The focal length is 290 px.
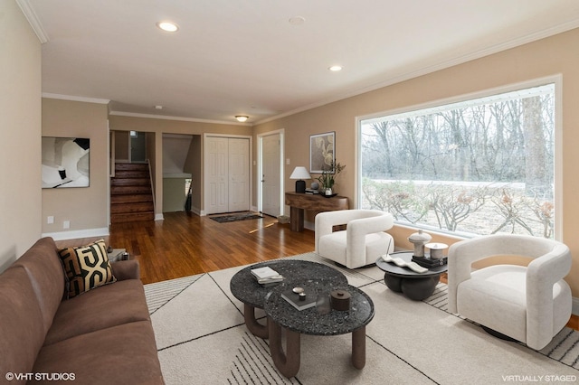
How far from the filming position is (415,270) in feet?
8.64

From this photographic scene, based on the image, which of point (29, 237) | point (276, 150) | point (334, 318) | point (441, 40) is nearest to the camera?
point (334, 318)

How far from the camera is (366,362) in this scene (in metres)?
1.85

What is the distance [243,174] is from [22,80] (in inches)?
235

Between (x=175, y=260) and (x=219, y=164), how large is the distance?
4.17 m

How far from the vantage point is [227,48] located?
10.2ft

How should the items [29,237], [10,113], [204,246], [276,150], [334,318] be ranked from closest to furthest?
[334,318] → [10,113] → [29,237] → [204,246] → [276,150]

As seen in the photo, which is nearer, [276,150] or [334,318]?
[334,318]

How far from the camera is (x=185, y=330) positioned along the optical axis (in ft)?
7.31

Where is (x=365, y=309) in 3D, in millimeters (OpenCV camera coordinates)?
(466, 723, 1789)

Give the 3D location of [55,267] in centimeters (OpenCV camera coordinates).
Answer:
(-147, 47, 182)

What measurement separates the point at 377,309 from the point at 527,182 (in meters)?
2.03

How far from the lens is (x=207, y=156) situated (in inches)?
295

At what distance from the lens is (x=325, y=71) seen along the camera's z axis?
387cm

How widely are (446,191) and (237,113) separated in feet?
15.2

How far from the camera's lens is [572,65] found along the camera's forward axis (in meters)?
2.52

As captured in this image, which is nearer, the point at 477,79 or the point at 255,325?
the point at 255,325

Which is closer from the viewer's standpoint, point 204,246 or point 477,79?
point 477,79

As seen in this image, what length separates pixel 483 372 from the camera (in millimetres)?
1759

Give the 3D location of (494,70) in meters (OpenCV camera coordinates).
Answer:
(2.15, -1.28, 3.05)

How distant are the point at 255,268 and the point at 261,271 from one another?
12 centimetres

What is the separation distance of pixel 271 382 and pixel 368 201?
11.5 feet

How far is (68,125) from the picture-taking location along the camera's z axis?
506 centimetres
